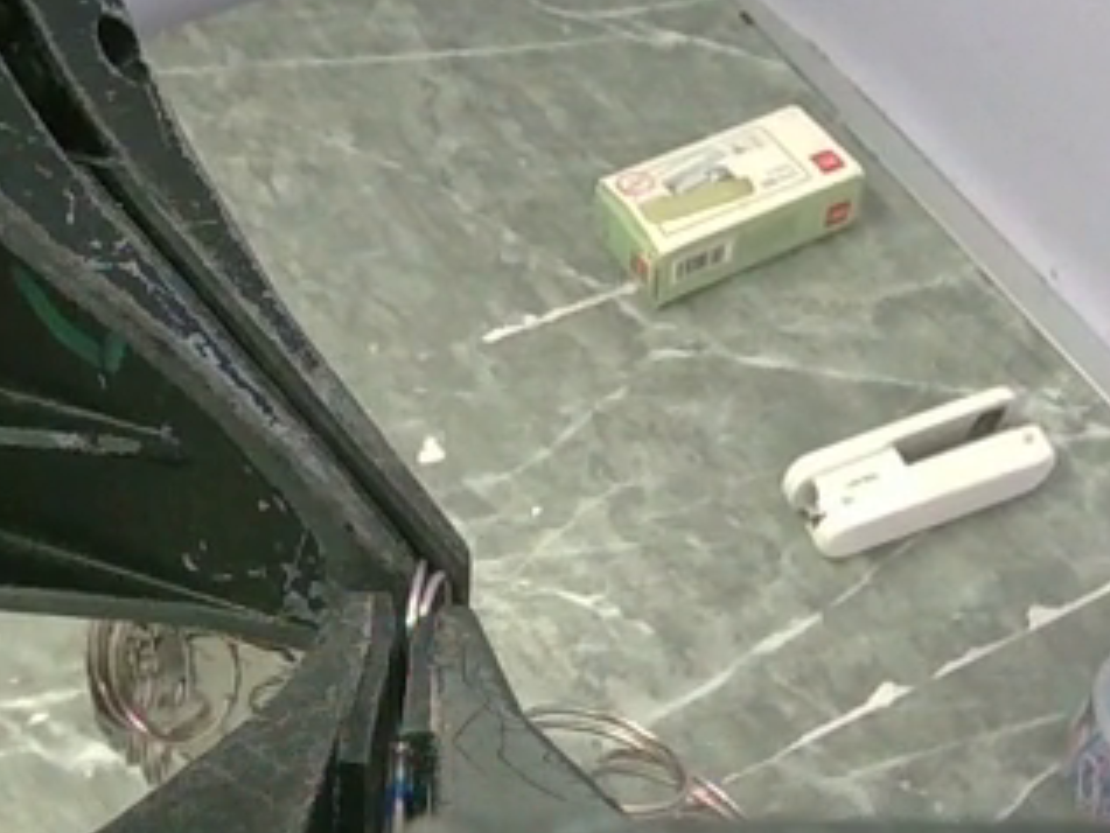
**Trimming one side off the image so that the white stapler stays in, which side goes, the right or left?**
left

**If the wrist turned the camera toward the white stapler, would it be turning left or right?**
right

